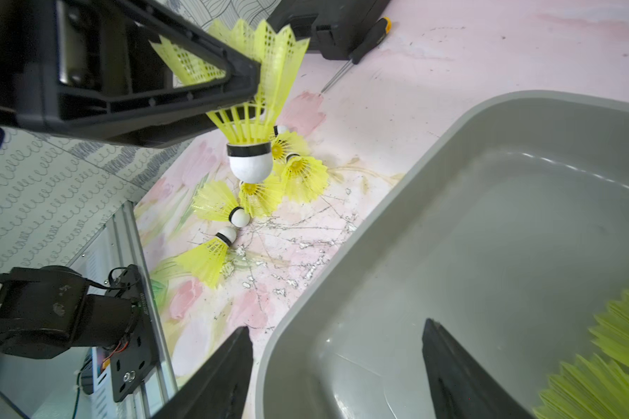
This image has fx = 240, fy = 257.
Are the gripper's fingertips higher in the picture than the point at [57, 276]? No.
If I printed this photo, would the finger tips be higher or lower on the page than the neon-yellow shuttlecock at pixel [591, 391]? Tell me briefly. In the photo, the finger tips appear higher than the neon-yellow shuttlecock at pixel [591, 391].
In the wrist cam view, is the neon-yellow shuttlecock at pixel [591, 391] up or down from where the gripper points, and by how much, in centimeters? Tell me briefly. 8.7 cm down in the tool frame.
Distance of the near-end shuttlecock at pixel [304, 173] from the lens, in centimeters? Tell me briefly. Roughly 35.1 cm.
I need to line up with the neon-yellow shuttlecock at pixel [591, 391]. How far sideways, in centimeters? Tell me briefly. From here, 16.9 cm right.
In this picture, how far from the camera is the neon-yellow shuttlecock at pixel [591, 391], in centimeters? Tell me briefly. Around 15.6 cm.
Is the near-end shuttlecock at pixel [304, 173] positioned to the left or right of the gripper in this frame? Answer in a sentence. The answer is left.
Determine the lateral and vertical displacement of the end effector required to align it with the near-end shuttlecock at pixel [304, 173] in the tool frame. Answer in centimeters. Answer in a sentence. Move 4.9 cm left and 3.2 cm down.
